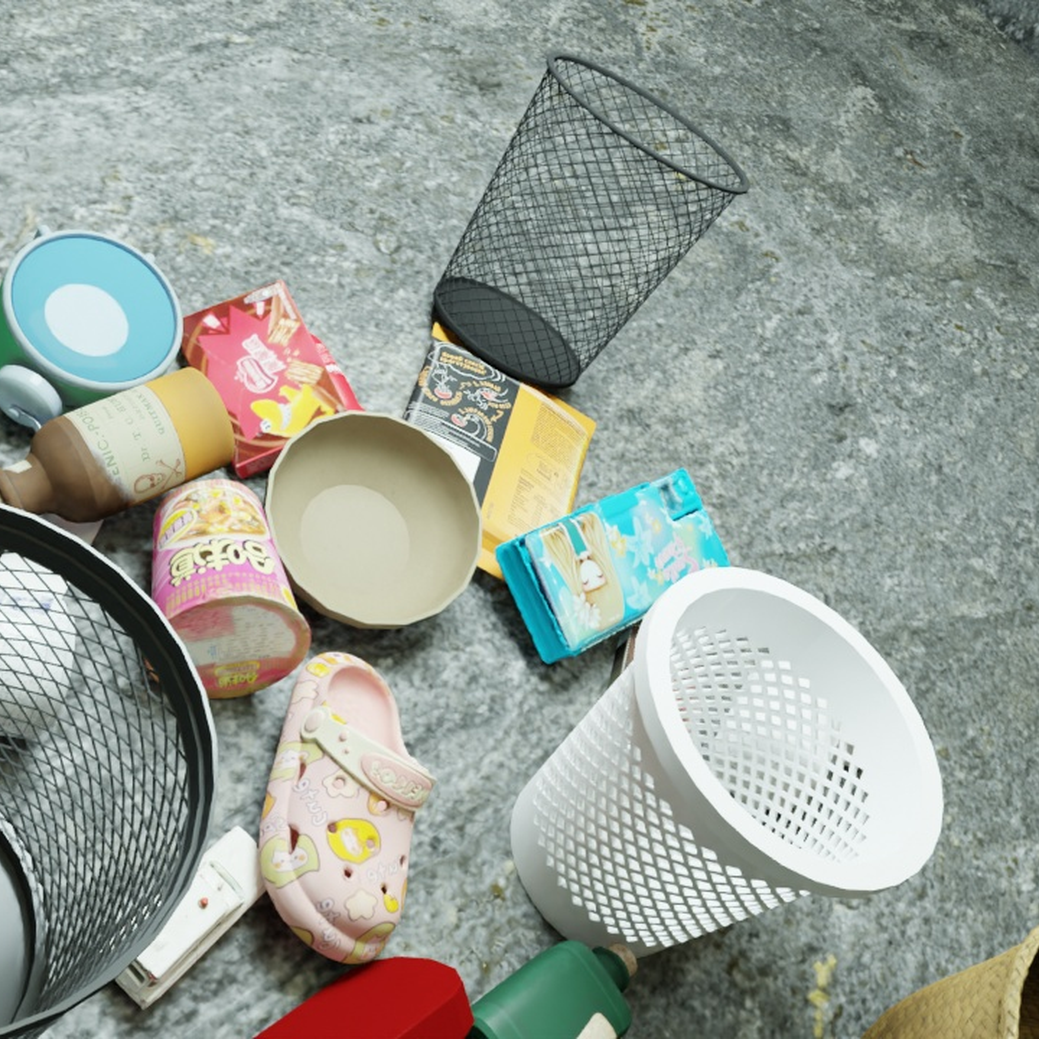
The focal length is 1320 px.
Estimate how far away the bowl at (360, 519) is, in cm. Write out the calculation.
Opposite edges: (369, 412), (369, 629)
True span ≈ 14.7 cm
Span in pixels = 629 - 412 = 217 px
Depth = focal length · true span / span in pixels = 1320 · 14.7 / 217 = 89.4 cm
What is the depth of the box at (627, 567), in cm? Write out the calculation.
Opposite edges: (518, 608), (712, 520)
True span ≈ 15.9 cm
Span in pixels = √((712 - 518)² + (608 - 520)²) = 213 px
Depth = focal length · true span / span in pixels = 1320 · 15.9 / 213 = 98.5 cm
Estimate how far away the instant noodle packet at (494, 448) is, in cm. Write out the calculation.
Opposite edges: (405, 409), (572, 509)
True span ≈ 15.0 cm
Span in pixels = √((572 - 405)² + (509 - 409)²) = 195 px
Depth = focal length · true span / span in pixels = 1320 · 15.0 / 195 = 101.5 cm
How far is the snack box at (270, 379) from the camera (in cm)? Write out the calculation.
Opposite edges: (195, 311), (267, 471)
True span ≈ 12.5 cm
Span in pixels = √((267 - 195)² + (471 - 311)²) = 175 px
Depth = focal length · true span / span in pixels = 1320 · 12.5 / 175 = 94.3 cm
